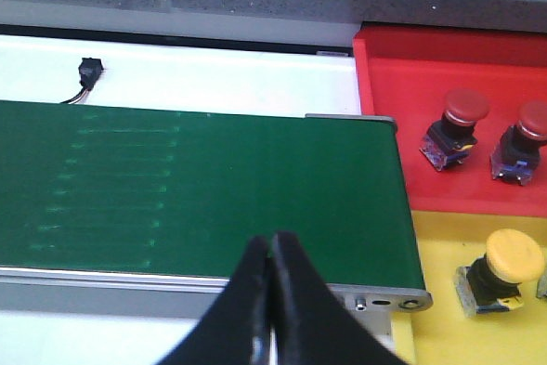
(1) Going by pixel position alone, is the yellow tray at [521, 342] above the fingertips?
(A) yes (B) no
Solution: B
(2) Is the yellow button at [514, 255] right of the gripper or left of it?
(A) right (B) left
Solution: A
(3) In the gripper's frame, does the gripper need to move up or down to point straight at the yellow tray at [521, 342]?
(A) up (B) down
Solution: B
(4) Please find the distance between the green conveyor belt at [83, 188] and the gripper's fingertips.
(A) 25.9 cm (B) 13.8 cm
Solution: A
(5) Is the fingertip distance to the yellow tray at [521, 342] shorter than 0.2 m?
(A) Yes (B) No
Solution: B
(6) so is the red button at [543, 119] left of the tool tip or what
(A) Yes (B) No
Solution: B
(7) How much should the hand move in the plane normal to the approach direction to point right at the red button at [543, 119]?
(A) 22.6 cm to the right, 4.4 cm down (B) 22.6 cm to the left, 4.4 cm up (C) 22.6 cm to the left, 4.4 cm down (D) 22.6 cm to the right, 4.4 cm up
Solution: A
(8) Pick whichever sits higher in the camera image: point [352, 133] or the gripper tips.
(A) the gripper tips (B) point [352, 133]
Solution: B
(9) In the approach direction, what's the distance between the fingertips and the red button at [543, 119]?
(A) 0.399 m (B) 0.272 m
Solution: B
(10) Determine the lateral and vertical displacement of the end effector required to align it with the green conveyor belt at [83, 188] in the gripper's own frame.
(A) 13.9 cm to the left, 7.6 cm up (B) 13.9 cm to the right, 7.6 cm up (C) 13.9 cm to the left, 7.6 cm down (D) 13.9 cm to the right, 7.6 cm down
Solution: C
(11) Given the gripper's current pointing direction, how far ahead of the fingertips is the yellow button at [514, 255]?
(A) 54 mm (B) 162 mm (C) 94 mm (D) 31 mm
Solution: B
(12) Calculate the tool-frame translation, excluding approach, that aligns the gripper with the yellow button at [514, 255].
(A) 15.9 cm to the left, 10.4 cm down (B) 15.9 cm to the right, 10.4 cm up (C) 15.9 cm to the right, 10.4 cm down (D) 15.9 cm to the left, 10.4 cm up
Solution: C
